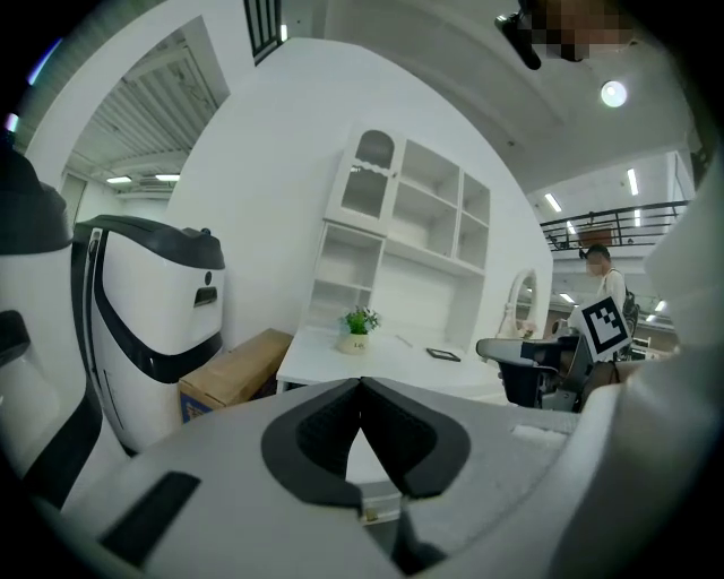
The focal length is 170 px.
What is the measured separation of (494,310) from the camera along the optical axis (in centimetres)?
128.1

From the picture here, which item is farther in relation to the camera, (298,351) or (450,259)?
(450,259)

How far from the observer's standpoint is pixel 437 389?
455 millimetres

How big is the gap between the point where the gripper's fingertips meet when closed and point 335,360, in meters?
0.451

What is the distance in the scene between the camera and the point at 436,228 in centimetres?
102.1

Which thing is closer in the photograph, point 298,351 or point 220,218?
point 298,351

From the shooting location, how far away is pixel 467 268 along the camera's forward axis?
0.893 meters

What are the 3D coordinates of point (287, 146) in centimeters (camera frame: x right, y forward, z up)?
(-46.5, 84.8, 92.5)

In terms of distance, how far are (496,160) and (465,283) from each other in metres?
1.534

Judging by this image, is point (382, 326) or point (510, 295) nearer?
point (382, 326)

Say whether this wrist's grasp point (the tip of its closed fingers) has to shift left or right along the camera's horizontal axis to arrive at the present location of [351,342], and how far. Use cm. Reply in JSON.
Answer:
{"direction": "left", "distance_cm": 4.2}

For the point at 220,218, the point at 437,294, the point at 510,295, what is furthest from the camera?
the point at 510,295

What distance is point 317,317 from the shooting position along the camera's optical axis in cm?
95.2

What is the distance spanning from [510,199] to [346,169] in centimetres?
177.2

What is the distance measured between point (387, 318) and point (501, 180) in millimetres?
1845

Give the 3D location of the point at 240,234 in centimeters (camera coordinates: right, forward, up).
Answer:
(-69.1, 83.7, 32.4)

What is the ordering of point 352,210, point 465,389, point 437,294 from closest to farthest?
point 465,389 < point 352,210 < point 437,294

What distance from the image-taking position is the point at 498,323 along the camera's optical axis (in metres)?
1.308

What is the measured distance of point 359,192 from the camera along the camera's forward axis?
0.715 m

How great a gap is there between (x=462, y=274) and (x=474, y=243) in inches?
9.20

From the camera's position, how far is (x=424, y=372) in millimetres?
554

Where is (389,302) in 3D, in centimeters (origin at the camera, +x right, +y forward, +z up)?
(18.0, 104.8, -7.3)

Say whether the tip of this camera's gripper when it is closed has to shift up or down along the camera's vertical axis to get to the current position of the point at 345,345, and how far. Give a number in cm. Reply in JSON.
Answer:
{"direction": "down", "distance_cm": 14.3}

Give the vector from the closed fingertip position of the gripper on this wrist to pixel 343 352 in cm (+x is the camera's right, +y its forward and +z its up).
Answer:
(-7.1, 48.3, -16.9)

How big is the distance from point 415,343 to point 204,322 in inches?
40.54

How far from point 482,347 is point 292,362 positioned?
17.43 inches

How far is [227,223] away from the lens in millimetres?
814
